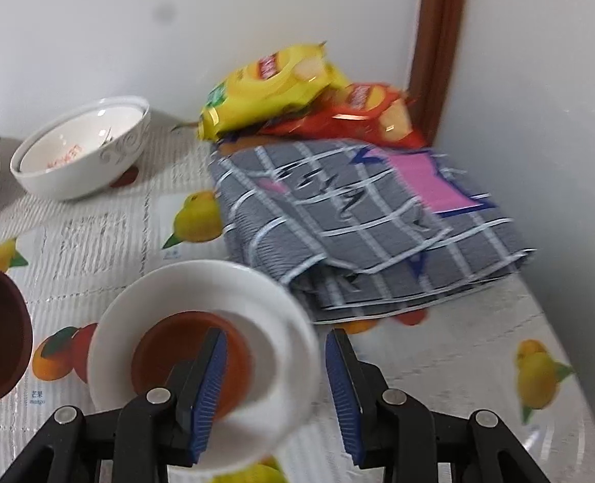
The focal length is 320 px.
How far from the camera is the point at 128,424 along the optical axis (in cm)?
5.9

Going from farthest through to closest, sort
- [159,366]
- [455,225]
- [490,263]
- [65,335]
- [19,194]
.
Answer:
[19,194], [455,225], [490,263], [65,335], [159,366]

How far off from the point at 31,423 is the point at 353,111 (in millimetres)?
448

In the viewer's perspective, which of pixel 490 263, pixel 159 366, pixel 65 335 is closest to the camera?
pixel 159 366

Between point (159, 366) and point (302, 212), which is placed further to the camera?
point (302, 212)

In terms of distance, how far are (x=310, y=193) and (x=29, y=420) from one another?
1.008ft

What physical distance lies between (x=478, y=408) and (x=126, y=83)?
0.561m

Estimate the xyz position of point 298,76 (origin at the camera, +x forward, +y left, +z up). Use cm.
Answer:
(32.6, -0.4, 18.8)

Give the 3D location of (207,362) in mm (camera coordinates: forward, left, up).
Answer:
(91, 28, -38)

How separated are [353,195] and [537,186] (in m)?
0.291

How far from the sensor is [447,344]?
0.721 feet

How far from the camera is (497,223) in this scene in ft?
0.834

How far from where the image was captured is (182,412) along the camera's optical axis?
6.7cm

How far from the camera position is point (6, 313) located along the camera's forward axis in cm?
10.0

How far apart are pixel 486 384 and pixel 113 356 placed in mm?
260

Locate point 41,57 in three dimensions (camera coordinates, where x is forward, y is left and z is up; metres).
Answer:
(0.290, 0.366, 0.281)

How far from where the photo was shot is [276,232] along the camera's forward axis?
0.201 m

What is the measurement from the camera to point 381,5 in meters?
0.397

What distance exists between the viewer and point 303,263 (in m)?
0.178

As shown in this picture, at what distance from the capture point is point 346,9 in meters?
0.395

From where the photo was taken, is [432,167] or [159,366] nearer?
[159,366]

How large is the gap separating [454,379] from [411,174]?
19.5 centimetres

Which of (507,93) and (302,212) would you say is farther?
(507,93)
